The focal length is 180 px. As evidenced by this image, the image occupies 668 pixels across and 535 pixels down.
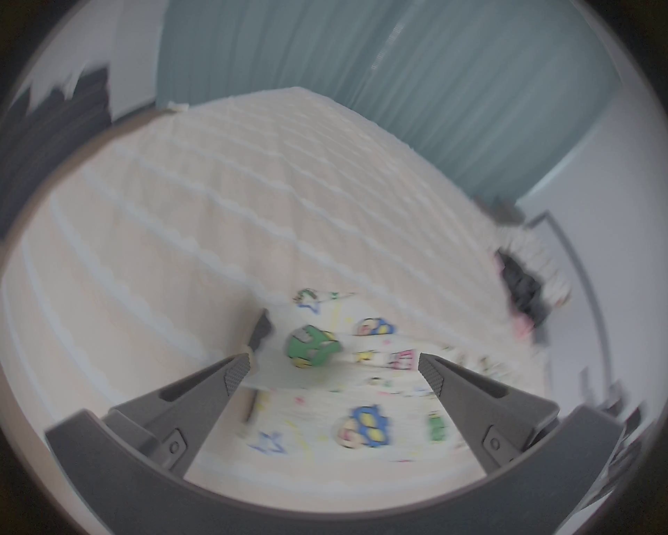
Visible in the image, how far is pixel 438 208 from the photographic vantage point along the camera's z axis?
21.07 inches

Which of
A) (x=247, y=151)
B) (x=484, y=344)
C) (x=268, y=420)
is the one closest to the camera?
(x=268, y=420)

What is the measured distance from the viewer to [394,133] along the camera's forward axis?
1056 millimetres

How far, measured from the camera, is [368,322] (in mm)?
183

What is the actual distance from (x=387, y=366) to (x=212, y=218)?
25.4cm

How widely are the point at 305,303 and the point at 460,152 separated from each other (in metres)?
1.60

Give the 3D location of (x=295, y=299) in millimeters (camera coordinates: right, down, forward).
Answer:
(-39, 33, 183)

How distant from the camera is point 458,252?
1.468ft

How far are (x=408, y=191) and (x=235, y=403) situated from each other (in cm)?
57.8

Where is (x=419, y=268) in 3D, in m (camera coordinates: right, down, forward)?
(0.159, 0.001, 0.316)

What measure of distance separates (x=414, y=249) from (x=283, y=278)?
26.4 centimetres

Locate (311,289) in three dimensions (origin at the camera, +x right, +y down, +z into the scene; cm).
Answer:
(-2.4, 2.4, 19.6)

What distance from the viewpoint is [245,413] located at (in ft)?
0.36

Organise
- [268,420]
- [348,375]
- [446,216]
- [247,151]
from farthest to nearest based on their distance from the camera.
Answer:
[446,216], [247,151], [348,375], [268,420]

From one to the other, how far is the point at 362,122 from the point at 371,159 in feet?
1.53

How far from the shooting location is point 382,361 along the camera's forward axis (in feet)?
0.56

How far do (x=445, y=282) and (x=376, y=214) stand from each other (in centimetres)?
19.8

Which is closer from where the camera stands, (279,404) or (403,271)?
(279,404)

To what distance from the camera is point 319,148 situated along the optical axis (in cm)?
37.8

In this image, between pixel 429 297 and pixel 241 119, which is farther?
pixel 241 119

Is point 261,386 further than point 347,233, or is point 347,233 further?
point 347,233

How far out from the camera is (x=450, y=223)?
1.745 feet

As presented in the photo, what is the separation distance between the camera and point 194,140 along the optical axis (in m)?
0.23
